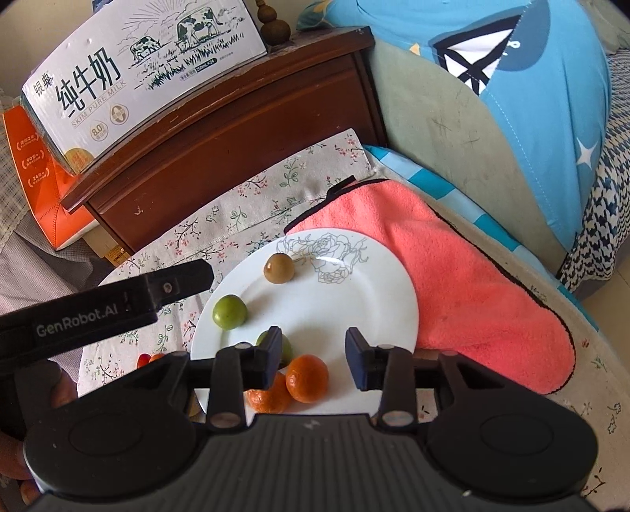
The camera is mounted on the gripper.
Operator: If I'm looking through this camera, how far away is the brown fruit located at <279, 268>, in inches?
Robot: The depth is 10.5 in.
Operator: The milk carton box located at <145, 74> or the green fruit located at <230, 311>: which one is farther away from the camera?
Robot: The milk carton box.
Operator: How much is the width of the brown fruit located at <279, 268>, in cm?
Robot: Best guess: 2.9 cm.
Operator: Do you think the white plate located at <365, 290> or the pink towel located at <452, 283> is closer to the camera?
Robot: The pink towel, I think.
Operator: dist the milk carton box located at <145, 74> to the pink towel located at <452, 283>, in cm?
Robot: It's about 43.6 cm.
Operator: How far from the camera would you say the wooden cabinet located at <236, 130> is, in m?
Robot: That's 0.344 m.
